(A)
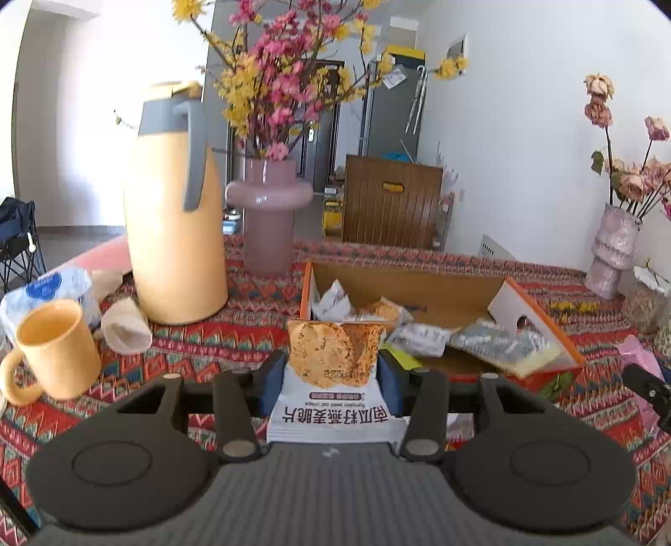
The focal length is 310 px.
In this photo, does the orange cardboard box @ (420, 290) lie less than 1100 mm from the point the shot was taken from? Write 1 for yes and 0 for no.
1
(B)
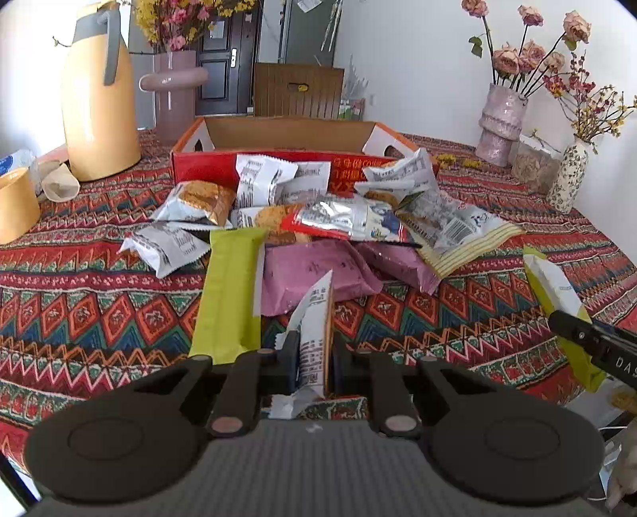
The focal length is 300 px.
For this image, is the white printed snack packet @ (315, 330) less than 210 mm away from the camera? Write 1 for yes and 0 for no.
1
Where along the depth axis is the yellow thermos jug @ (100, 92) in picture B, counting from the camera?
300 mm.
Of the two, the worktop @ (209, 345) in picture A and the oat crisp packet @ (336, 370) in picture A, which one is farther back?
The worktop.
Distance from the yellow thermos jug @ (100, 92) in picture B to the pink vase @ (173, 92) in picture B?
182 mm.
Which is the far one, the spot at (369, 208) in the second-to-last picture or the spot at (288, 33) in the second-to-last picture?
The spot at (369, 208) in the second-to-last picture.
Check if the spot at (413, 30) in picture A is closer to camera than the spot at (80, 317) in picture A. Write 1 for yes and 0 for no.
0
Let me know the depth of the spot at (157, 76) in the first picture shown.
2076 mm.
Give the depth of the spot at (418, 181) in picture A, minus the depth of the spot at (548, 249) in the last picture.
822 mm.
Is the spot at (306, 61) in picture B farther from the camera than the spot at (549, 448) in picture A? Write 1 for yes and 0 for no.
1
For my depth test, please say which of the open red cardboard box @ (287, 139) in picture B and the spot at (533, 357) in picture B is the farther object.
The open red cardboard box @ (287, 139) in picture B.
